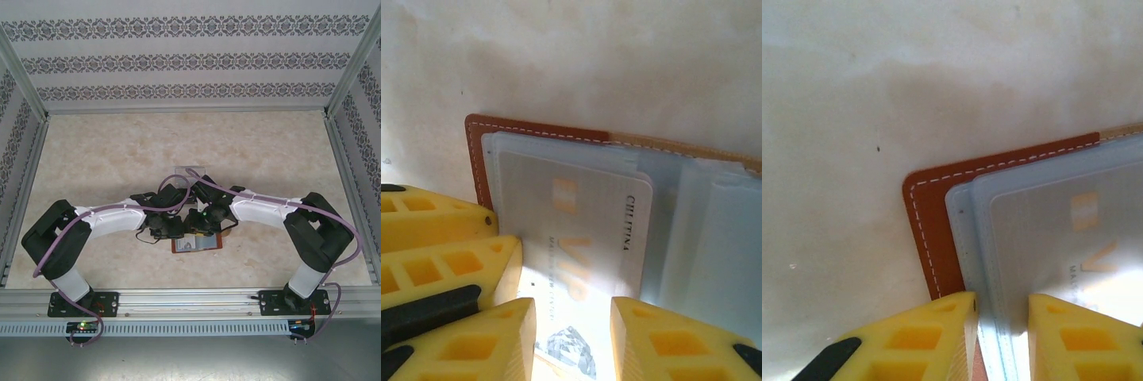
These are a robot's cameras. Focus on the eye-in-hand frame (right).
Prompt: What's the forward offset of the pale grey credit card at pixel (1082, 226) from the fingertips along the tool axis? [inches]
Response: 0.4 in

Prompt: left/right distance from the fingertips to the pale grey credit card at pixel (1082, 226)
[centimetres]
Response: right: 2.5 cm

